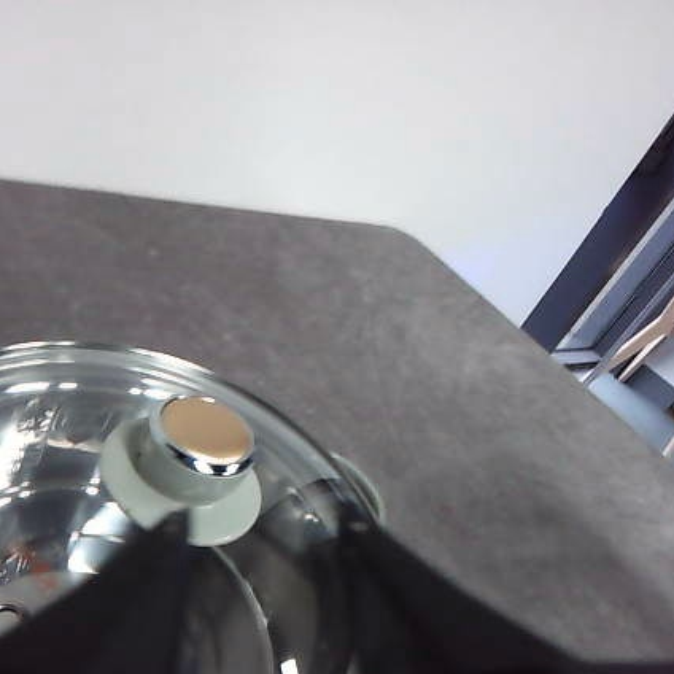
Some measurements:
jaw tips to the lid forward along the gripper's pointing direction = 20.5 centimeters
the lid side-to-side offset from the jaws = left: 12.3 centimeters
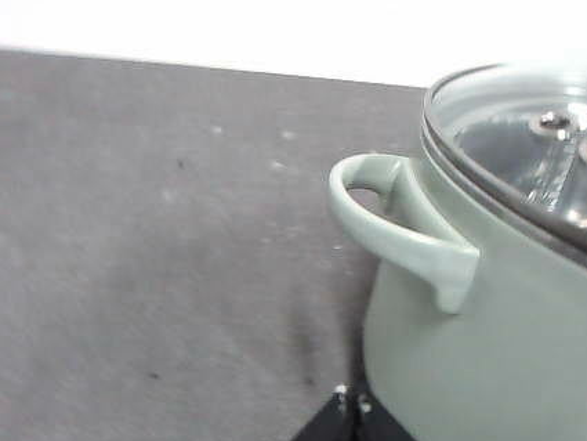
jaw tips to the pot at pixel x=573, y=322 forward along the gripper's pointing direction = 4.8 centimeters
the pot side-to-side offset from the jaws = right: 6.3 centimeters
